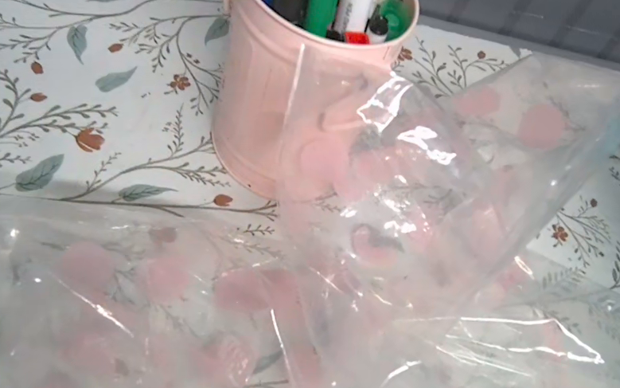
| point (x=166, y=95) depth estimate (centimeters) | 35.5 |
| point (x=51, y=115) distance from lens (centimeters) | 32.2 |
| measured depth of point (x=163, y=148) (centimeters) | 33.1 |
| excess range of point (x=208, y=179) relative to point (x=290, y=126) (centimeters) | 4.9 |
